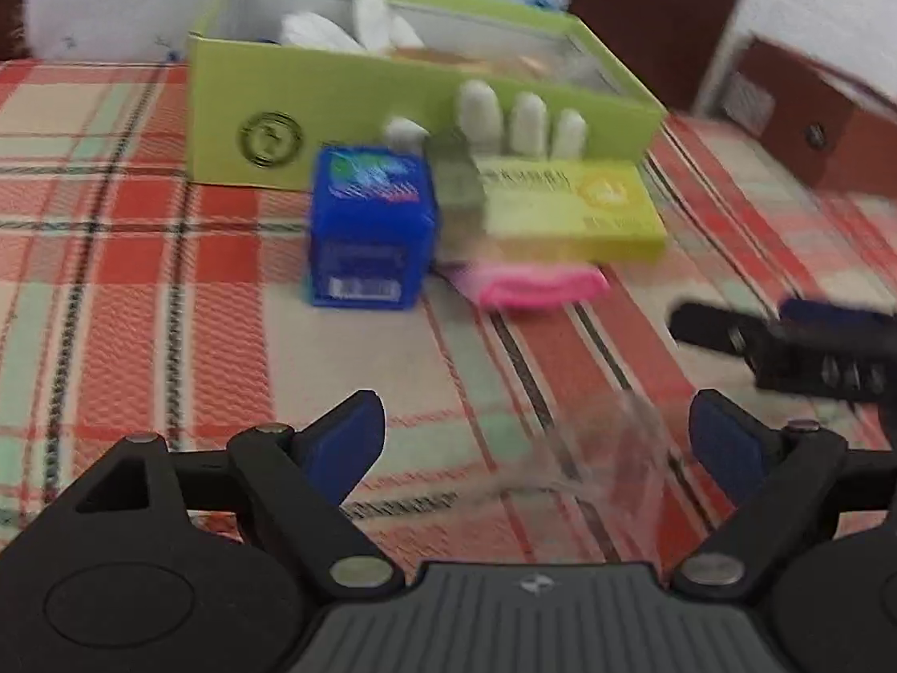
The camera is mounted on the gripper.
Operator: Between the pink cloth located at (544, 284) and the yellow carton located at (567, 210), what's the distance (inches)? Roughly is fine. Answer in JSON.
Robot: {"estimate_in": 2}
Operator: Who's closer to the camera, the blue box located at (368, 238) or the yellow carton located at (567, 210)? Answer in JSON.
Robot: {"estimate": "blue box"}
Operator: how wide is the blue box located at (368, 238), more than 1 in? Answer in JSON.
Robot: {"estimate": true}
Operator: What is the true 3D distance from the green box located at (353, 110) to the red plaid worktop located at (103, 223) (inches)? Roughly is fine. Answer in JSON.
Robot: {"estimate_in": 6}
